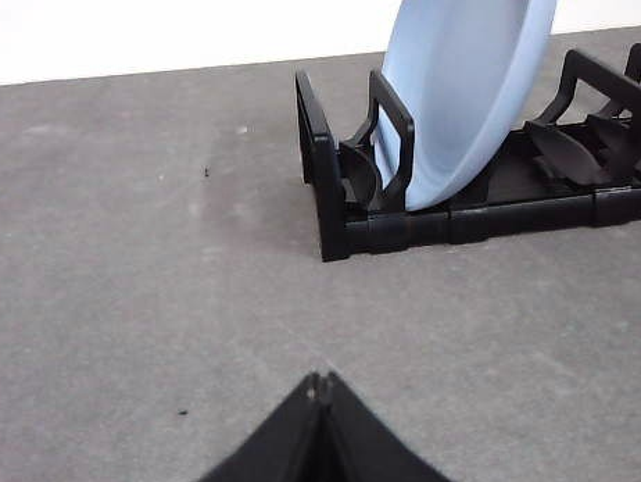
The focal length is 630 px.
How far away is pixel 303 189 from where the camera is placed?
448mm

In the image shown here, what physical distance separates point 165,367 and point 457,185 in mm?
175

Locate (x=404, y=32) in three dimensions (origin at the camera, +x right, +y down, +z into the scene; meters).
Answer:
(0.058, -0.144, 0.444)

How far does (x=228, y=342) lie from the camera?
0.313m

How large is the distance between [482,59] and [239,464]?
0.323 metres

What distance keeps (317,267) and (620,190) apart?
18.7 centimetres

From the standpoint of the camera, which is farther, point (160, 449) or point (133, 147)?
point (133, 147)

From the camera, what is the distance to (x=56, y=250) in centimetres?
39.5

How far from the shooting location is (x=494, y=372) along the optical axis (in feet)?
0.936

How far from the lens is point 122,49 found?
2.254 feet

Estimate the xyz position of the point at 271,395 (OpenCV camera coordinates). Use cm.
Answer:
(-2.2, 7.0, 28.2)

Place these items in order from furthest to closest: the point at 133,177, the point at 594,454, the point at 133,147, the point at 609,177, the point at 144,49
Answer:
1. the point at 144,49
2. the point at 133,147
3. the point at 133,177
4. the point at 609,177
5. the point at 594,454

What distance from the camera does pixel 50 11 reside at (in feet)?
2.167

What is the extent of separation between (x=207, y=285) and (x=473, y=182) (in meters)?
0.163

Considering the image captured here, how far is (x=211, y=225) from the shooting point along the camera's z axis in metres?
0.412

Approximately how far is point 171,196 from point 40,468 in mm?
231

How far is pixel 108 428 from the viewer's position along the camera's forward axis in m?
0.270

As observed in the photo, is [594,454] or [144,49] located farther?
[144,49]

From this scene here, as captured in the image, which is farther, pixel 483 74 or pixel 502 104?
pixel 483 74

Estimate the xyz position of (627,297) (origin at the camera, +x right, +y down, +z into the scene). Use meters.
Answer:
(0.159, 0.030, 0.326)

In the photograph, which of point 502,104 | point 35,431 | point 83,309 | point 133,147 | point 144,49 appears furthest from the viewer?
point 144,49

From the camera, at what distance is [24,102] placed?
638 mm

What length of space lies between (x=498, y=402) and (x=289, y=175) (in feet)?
0.822
